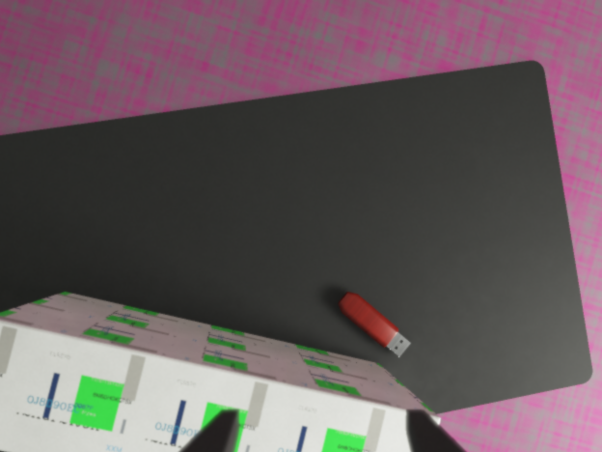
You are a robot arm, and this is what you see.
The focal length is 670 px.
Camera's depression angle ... 84 deg
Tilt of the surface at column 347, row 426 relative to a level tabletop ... 0 deg
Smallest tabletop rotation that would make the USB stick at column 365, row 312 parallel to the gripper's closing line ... 40 deg
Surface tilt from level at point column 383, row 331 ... 0 deg
